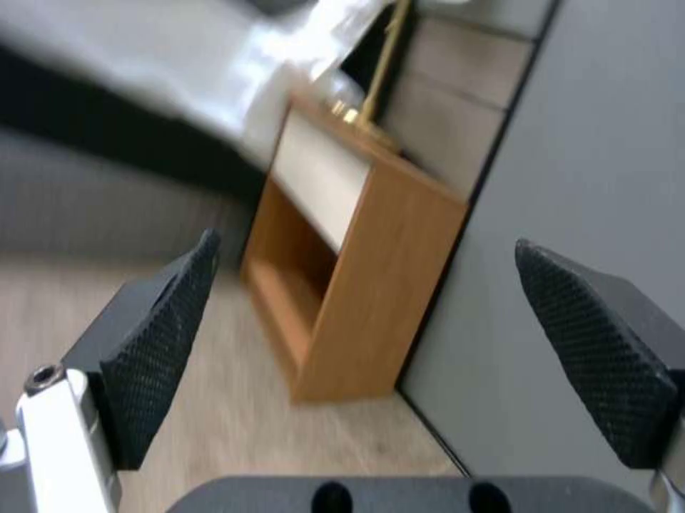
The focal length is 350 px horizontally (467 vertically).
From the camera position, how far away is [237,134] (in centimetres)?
80.5

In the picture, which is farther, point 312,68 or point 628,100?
point 312,68

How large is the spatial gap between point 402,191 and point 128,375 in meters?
0.62

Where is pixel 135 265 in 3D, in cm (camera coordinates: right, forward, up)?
(-49.9, 83.7, -0.7)

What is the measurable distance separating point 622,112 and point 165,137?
3.065 feet

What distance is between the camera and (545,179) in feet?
2.41

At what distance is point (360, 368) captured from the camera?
804mm

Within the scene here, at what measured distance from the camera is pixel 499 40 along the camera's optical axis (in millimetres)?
801

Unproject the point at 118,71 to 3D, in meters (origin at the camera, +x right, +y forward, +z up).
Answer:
(-0.415, 0.637, 0.266)

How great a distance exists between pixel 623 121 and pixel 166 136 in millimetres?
934

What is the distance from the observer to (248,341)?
0.82 metres

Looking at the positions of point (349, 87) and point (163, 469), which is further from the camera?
point (349, 87)

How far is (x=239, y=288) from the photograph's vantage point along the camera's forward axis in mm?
980

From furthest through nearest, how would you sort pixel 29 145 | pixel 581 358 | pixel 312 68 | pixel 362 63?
pixel 362 63 → pixel 312 68 → pixel 29 145 → pixel 581 358

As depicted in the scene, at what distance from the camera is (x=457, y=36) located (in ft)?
2.88

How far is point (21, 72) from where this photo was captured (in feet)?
1.93

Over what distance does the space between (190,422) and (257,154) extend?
498mm

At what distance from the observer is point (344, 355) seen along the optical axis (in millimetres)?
756

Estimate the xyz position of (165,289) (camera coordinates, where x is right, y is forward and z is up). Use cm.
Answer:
(-4.8, 9.3, -0.6)

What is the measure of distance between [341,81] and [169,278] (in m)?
0.92

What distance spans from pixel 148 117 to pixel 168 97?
6.5 cm

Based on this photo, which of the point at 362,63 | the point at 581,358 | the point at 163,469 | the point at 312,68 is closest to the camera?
the point at 581,358

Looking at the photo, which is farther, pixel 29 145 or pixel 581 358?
pixel 29 145
